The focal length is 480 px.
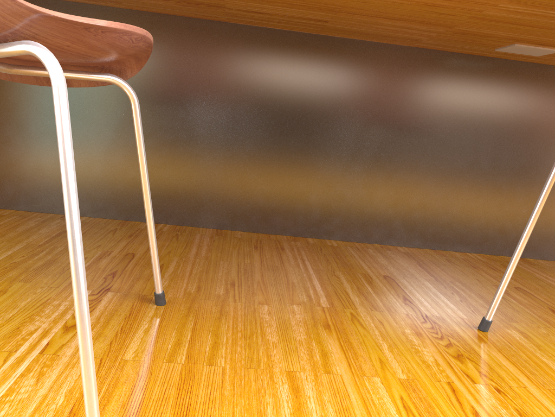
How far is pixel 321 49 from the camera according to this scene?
1.29 m

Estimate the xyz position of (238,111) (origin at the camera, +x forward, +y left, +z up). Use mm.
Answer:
(1306, 105, 263)

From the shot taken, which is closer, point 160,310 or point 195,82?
point 160,310

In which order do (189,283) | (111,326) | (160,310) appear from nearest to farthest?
(111,326)
(160,310)
(189,283)

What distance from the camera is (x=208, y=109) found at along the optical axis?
1299 millimetres

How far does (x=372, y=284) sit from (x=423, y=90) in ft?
1.99

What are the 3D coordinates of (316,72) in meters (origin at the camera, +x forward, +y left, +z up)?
(1.30, -0.10, 0.37)

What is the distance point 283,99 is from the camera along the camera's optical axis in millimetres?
1308

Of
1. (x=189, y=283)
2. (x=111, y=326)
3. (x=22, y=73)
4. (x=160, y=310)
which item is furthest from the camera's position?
(x=189, y=283)

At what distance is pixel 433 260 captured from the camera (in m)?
1.29

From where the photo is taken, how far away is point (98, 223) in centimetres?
127

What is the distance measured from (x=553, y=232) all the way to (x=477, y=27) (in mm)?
743

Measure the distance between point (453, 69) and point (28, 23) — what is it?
1162 mm

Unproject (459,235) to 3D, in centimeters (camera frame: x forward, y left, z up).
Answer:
(142, -54, -8)

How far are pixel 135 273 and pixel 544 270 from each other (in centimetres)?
109

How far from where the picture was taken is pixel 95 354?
24.4 inches

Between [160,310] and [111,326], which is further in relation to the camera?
[160,310]

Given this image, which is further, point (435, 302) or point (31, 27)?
point (435, 302)

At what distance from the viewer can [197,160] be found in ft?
4.34

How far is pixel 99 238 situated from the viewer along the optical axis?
114 cm

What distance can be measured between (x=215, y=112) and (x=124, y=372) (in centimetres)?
85

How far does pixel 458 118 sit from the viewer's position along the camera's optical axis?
1.35 metres

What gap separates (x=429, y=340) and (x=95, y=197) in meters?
0.96
